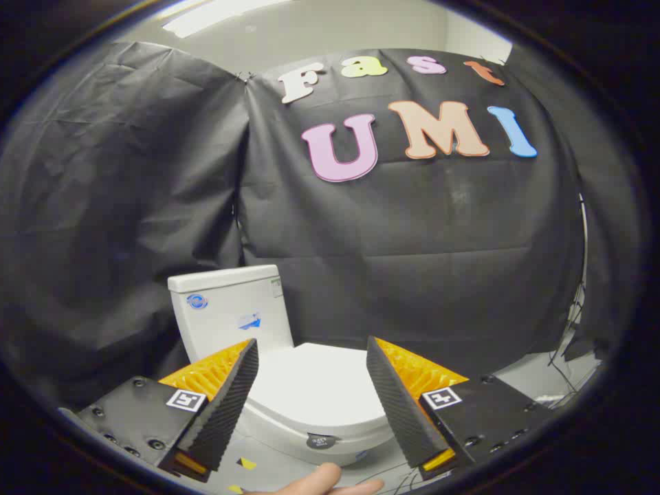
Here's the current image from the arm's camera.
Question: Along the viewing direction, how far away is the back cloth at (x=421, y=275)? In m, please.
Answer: 0.721 metres

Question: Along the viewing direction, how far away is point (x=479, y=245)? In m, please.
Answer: 0.651 metres

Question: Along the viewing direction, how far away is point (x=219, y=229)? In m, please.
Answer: 0.826 metres

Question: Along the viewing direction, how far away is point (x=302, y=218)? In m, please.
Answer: 0.875 metres

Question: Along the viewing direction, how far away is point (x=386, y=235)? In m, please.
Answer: 0.762 metres

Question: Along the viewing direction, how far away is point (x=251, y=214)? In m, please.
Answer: 0.920 metres

